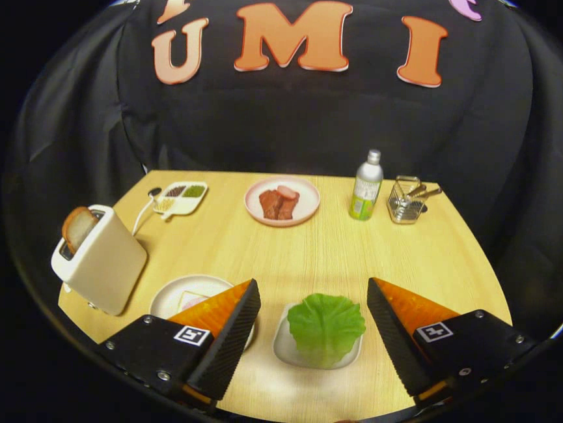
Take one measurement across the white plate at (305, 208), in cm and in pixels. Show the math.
Physical size ≈ 20.6 cm
Edge pixels: (245, 201), (319, 201)
Size in pixels = 319 - 245 = 74 px
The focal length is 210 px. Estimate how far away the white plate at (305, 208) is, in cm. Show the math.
Distance = focal length × physical size / size in pixels = 210 × 20.6 / 74 = 58.5 cm
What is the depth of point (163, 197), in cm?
54.6
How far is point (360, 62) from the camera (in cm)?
50.1
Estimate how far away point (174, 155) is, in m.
0.851
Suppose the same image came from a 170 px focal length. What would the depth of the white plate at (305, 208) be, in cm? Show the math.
Distance = focal length × physical size / size in pixels = 170 × 20.6 / 74 = 47.3 cm
